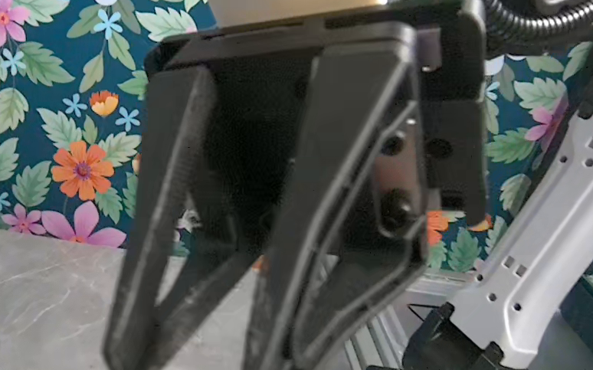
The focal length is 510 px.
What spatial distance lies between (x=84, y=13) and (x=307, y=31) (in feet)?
1.80

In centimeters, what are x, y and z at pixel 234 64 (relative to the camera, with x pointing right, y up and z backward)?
(-1.9, 3.3, -14.6)

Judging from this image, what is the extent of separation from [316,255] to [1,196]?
2.331ft

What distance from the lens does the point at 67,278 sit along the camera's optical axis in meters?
0.59

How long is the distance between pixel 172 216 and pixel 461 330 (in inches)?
15.65

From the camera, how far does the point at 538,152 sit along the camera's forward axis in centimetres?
80.6

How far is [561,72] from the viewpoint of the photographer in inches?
29.74

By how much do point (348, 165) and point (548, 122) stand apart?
745 millimetres

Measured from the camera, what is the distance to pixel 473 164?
16.6 centimetres

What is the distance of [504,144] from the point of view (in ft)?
2.59

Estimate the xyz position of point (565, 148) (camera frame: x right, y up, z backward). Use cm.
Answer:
(20.3, 2.9, -45.4)

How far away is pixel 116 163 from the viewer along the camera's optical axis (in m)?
0.69

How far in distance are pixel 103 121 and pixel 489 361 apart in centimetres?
50.8

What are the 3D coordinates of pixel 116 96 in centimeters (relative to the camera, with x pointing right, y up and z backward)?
(-24.5, 11.2, -65.3)

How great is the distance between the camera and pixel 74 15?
23.47 inches

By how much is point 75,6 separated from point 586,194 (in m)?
0.55

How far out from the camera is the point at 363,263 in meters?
0.15

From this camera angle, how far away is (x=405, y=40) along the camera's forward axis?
13.8 centimetres
